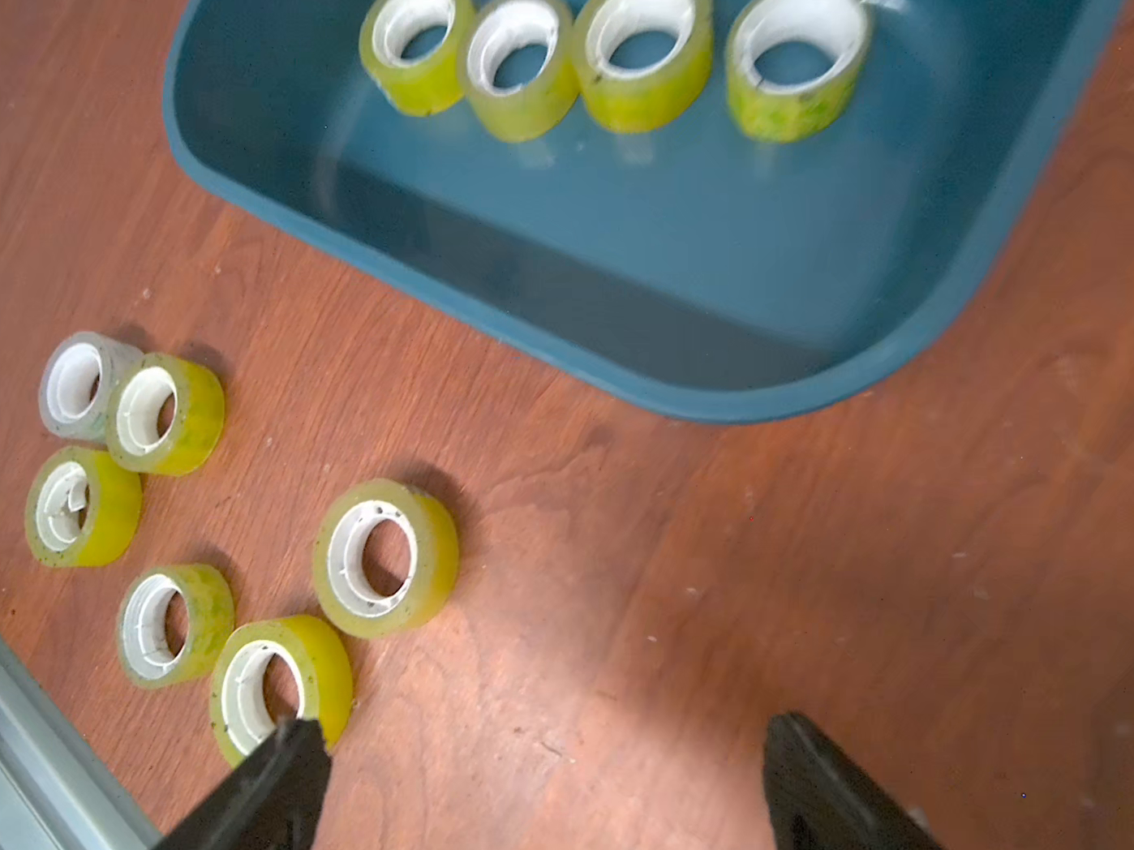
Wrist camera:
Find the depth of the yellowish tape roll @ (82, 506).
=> 9.7in
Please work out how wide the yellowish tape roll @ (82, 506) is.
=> 2.0in
